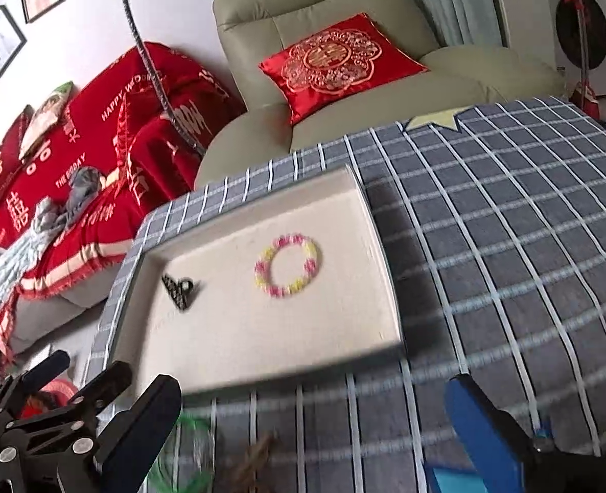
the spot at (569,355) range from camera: 14.5 cm
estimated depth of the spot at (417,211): 28.8 cm
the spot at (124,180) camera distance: 104.8 cm
